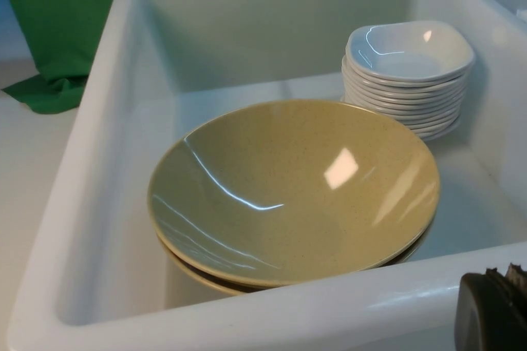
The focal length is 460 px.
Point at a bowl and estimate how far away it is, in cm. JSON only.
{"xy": [295, 186], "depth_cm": 44.5}
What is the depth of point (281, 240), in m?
0.408
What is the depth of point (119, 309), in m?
0.299
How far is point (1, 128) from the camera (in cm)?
61.4
